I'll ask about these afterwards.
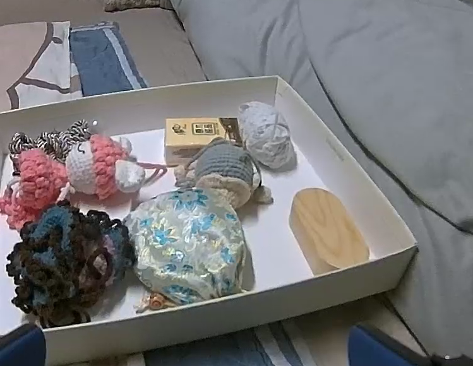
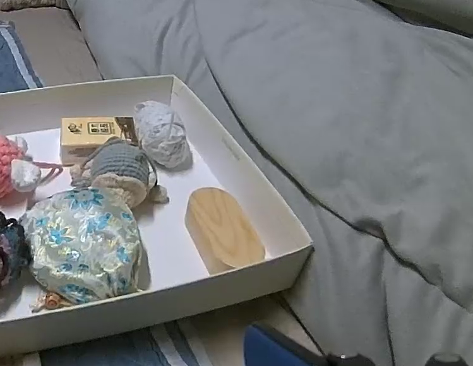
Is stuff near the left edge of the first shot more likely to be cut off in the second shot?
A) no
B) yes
B) yes
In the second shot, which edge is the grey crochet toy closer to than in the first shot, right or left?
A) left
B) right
A) left
